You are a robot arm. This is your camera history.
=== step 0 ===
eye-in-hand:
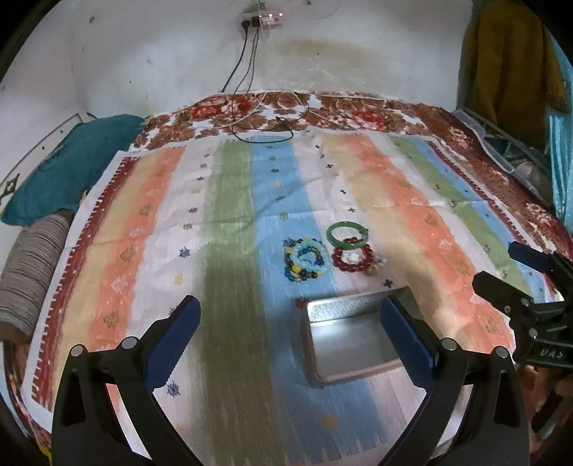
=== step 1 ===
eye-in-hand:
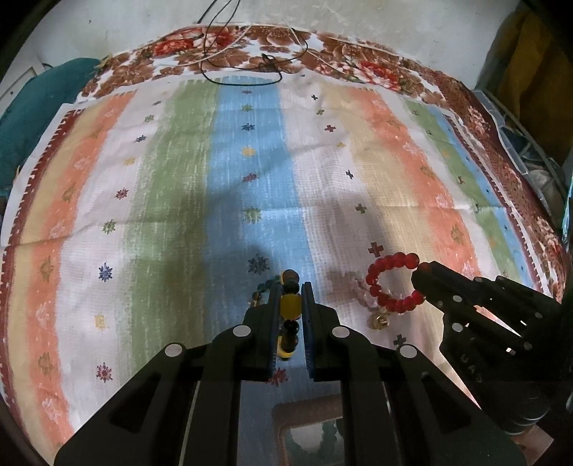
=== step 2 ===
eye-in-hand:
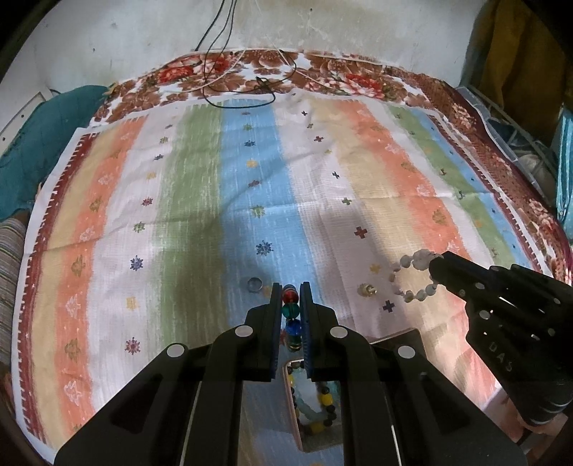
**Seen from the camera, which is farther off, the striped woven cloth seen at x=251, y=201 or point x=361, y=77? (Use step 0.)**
point x=361, y=77

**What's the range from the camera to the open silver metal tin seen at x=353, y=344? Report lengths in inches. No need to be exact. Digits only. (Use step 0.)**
10

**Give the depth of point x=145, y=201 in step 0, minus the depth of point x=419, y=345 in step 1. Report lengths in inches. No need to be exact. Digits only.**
10

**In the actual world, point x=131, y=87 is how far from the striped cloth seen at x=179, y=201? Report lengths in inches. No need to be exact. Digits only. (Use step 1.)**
18

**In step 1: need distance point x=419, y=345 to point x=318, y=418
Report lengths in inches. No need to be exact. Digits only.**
6

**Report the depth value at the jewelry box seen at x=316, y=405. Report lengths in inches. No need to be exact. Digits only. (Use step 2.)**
7

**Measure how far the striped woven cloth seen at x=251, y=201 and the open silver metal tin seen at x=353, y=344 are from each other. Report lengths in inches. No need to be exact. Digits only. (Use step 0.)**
13

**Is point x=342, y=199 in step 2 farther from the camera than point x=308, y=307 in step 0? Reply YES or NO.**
YES

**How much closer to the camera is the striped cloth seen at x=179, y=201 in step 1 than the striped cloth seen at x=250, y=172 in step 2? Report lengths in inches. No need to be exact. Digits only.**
5

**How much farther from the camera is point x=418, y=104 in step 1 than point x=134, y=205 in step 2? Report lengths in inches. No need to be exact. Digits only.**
9

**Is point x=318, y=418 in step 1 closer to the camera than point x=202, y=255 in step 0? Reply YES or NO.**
YES

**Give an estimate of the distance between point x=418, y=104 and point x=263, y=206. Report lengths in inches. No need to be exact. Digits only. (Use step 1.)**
25

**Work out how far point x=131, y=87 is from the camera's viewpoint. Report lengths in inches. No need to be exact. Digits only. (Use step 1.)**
14

